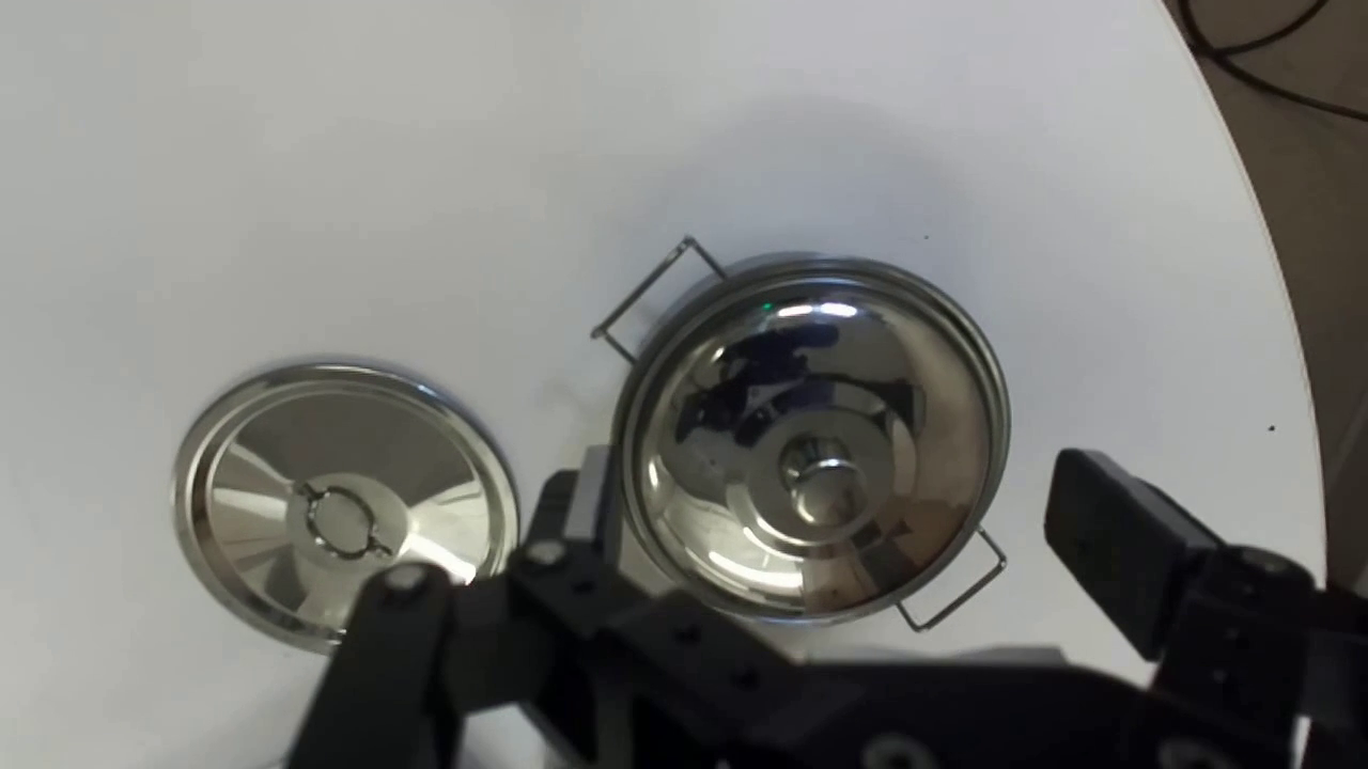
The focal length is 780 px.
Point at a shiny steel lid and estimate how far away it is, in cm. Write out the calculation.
Pixel: (339, 476)
Edges: (188, 560), (475, 429)
Apparent span = √((475 - 188)² + (560 - 429)²) = 315 px
Physical span ≈ 9.8 cm
Depth = focal length · physical span / apparent span = 780 · 9.8 / 315 = 24.3 cm
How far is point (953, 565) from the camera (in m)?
0.260
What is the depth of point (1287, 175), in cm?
100.2
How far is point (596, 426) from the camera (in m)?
0.235
